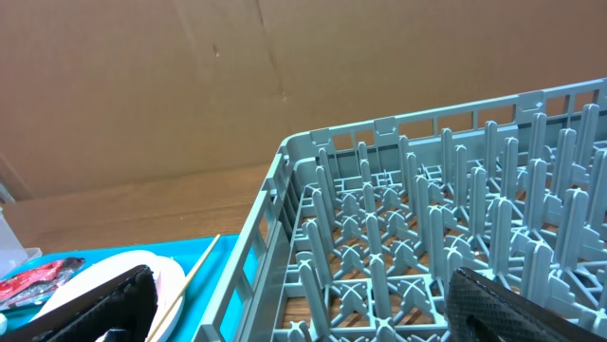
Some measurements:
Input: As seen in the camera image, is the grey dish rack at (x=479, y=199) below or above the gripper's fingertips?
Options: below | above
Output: above
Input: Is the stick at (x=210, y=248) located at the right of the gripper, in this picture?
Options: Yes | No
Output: No
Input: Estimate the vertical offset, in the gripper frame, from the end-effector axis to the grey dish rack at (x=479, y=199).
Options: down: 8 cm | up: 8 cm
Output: down: 8 cm
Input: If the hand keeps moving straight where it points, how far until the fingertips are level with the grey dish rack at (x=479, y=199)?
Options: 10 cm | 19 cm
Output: 19 cm
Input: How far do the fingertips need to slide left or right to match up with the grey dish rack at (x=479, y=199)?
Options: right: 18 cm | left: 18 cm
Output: right: 18 cm
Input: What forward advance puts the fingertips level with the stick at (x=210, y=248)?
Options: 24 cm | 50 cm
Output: 24 cm
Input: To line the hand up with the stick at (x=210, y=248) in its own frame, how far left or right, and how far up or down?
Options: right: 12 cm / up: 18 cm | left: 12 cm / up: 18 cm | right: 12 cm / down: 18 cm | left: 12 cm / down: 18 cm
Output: left: 12 cm / down: 18 cm
